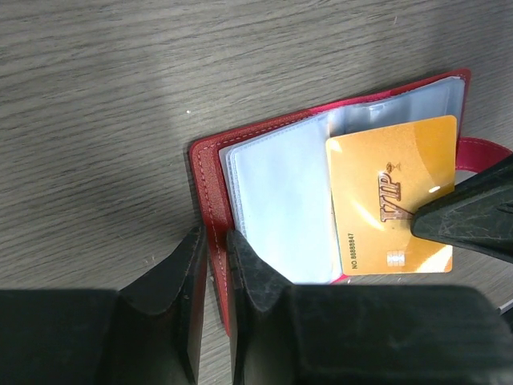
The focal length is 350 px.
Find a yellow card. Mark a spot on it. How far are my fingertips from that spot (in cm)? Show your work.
Where the fingertips would meet: pixel (212, 236), depth ≈ 14.9 cm
Yellow card: pixel (391, 162), depth ≈ 15.8 cm
Forward = object depth − fingertip depth = 15.8 − 14.9 = 0.9 cm
Right of the fingertips ≈ 8.2 cm
Down from the fingertips ≈ -3.3 cm
Straight-line distance = √(forward² + right² + down²) = √(0.9² + 8.2² + (-3.3)²) = 8.9 cm
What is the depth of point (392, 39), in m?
0.16
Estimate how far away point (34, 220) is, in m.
0.12
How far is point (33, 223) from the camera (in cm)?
12.1
